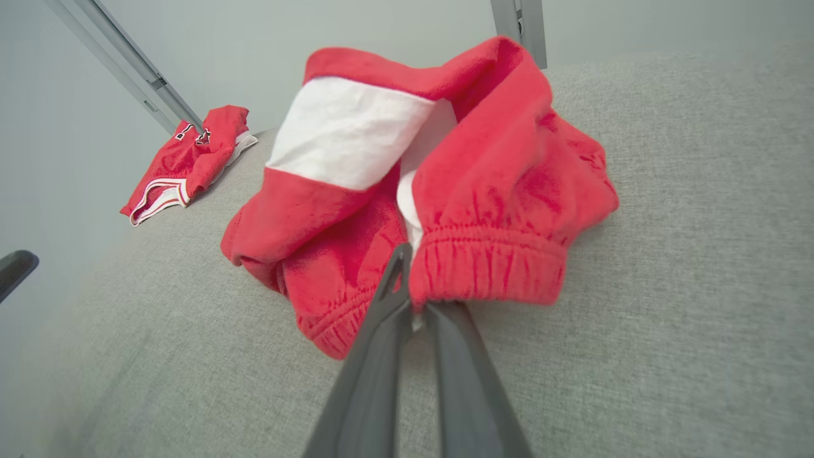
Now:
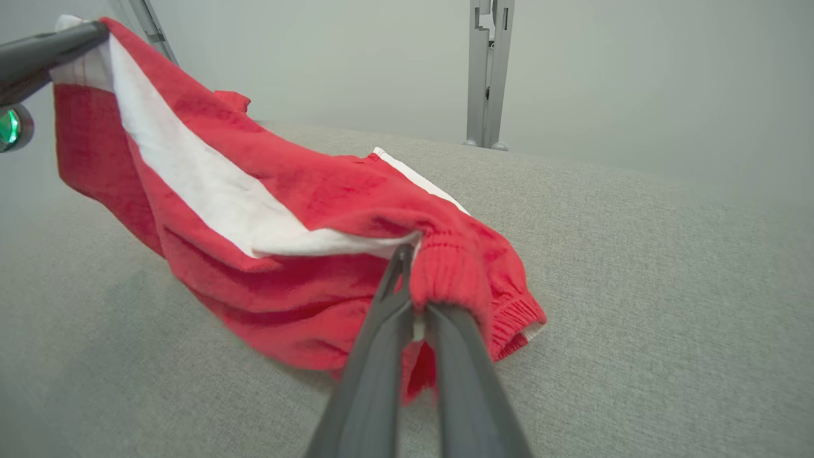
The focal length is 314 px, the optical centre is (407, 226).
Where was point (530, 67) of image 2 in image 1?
out of view
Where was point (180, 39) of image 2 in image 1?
[179, 76]
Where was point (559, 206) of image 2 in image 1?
[723, 102]
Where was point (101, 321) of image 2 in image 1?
[103, 429]
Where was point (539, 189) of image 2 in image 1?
[669, 88]
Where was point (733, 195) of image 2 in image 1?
out of view
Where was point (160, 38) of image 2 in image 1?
[162, 82]
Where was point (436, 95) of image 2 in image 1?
[456, 36]
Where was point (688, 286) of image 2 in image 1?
out of view
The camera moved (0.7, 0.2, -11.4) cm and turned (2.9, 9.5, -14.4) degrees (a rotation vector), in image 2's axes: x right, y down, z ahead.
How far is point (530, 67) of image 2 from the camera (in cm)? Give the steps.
Match in image 1: out of view, so can't triangulate
Depth by eye ≈ 60.9 cm
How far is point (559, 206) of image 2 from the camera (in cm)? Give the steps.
Match in image 1: (723, 102)
Lens distortion: too large to triangulate
Depth by eye ≈ 31.8 cm
